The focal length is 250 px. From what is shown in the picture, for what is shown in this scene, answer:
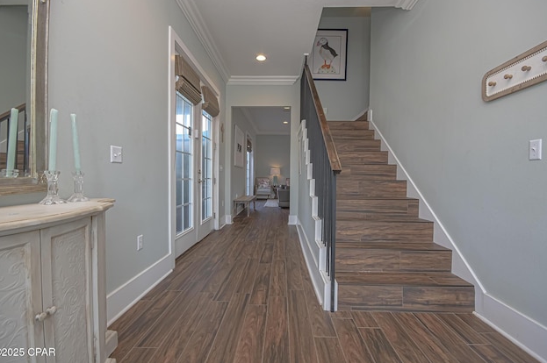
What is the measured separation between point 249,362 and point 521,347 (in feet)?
5.04

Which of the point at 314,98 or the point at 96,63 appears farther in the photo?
the point at 314,98

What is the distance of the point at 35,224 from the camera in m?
0.77

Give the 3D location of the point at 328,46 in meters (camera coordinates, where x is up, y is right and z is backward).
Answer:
(2.65, 1.09, -4.85)

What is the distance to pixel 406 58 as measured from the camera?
9.46 ft

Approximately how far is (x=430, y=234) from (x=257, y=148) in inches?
377

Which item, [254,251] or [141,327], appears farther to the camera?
[254,251]

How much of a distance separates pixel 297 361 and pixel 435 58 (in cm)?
275

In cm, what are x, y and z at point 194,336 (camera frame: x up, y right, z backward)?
(-93, -48, -148)

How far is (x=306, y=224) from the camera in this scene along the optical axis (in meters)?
3.09

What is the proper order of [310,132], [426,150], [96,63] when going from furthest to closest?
1. [310,132]
2. [426,150]
3. [96,63]

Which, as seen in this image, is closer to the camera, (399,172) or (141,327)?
(141,327)

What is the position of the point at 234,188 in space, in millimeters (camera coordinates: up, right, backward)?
(-182, -939, -5986)

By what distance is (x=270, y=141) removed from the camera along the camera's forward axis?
37.6ft

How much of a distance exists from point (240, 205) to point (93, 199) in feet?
18.5

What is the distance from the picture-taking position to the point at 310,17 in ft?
9.81

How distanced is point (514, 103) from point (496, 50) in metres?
0.43

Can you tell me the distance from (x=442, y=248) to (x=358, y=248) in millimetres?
721

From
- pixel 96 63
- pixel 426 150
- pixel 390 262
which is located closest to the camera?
pixel 96 63

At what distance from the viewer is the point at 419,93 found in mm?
2600

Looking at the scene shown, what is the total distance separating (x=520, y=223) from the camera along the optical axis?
1.49 m

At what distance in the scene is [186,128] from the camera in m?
3.17

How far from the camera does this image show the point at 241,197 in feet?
20.6
